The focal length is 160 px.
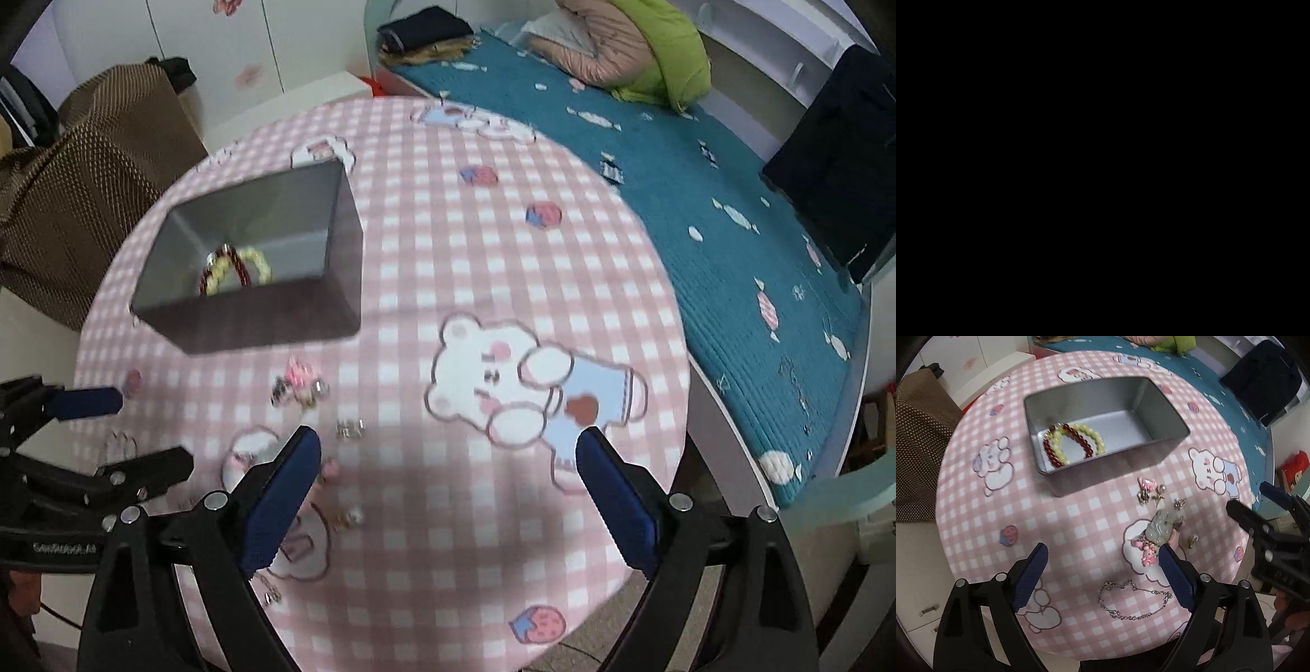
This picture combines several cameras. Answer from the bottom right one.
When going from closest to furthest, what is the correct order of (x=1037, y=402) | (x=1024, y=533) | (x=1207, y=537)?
(x=1037, y=402), (x=1024, y=533), (x=1207, y=537)

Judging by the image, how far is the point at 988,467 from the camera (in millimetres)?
163

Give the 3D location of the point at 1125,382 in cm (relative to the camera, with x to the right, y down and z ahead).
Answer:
(2.6, -13.9, 14.4)

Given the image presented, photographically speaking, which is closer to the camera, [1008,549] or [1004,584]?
[1004,584]

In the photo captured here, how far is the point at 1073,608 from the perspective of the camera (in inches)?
5.66

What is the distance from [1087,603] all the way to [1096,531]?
0.082 meters

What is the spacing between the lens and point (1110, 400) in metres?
0.172

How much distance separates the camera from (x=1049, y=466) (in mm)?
171

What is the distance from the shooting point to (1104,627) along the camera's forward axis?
0.142 meters

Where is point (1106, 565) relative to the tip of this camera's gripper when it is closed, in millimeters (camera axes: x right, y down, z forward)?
(4, 32, 28)

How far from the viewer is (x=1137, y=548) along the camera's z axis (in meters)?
0.166

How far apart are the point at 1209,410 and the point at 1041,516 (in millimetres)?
368

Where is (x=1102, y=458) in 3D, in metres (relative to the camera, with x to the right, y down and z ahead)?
(-0.001, -0.032, 0.112)

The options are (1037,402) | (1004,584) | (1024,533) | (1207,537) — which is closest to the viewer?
(1004,584)

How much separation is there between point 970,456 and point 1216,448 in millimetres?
393

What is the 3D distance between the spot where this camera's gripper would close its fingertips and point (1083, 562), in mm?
43

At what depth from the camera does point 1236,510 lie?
3.93 inches

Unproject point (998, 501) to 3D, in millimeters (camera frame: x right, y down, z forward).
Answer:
(-123, 0, 157)

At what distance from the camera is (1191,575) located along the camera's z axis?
7.0cm

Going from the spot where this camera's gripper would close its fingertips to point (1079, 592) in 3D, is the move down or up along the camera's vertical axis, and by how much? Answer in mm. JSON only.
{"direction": "down", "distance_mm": 62}

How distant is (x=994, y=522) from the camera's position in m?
0.152

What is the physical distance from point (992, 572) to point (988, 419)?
0.724 ft

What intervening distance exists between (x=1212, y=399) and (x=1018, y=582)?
3.867 feet

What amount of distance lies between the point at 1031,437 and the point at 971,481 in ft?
0.430

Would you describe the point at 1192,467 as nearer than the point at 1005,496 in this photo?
No

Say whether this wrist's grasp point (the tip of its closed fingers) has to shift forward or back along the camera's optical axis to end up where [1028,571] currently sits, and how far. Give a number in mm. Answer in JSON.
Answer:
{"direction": "back", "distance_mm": 52}

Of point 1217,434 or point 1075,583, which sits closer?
point 1075,583
